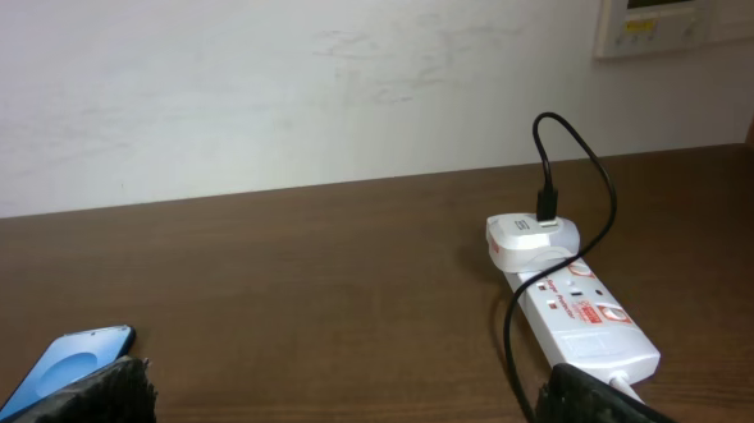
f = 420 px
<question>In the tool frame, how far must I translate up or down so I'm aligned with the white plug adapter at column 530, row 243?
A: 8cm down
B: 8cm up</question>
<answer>A</answer>
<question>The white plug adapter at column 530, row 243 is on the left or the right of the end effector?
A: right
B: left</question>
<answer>A</answer>
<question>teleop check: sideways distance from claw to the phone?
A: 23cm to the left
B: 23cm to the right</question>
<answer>A</answer>
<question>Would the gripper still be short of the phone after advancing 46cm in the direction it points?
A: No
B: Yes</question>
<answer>A</answer>
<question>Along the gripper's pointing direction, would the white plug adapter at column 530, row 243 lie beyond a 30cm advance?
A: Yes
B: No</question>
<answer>B</answer>
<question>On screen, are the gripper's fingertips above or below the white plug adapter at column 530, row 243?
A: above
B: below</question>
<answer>B</answer>
